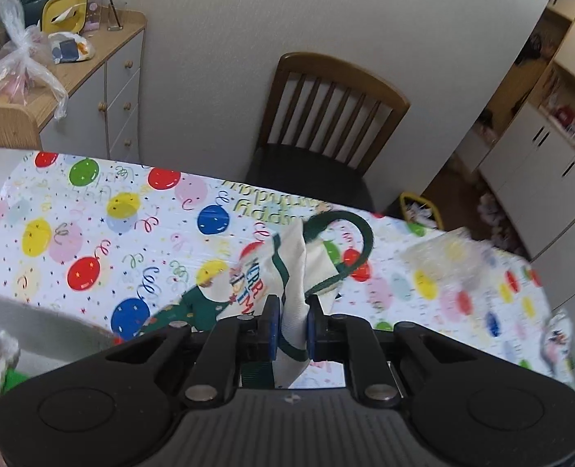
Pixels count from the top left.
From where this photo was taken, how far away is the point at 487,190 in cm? 221
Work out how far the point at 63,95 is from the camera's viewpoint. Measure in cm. 34
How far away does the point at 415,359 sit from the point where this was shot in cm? 7
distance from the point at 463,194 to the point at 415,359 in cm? 256
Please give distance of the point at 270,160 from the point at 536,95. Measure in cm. 227
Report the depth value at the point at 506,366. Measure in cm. 6
